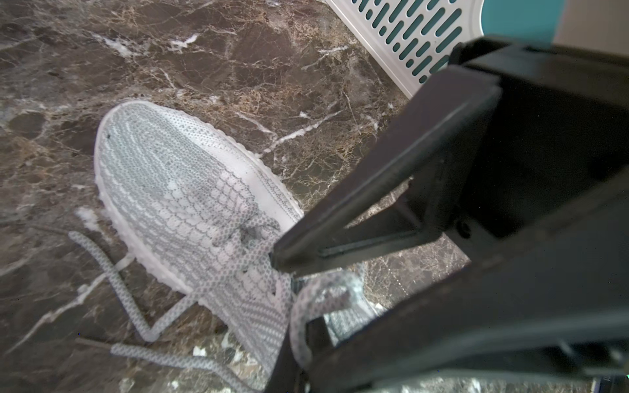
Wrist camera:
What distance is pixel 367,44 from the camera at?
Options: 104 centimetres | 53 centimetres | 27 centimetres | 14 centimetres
27 centimetres
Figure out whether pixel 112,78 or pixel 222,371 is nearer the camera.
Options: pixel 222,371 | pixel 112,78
pixel 222,371
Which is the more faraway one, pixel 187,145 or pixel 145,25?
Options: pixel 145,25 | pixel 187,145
pixel 145,25
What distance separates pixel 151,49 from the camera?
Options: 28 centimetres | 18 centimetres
18 centimetres
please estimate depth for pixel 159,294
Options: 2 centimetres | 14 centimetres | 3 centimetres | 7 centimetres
14 centimetres
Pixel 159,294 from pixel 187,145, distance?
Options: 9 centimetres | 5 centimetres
9 centimetres
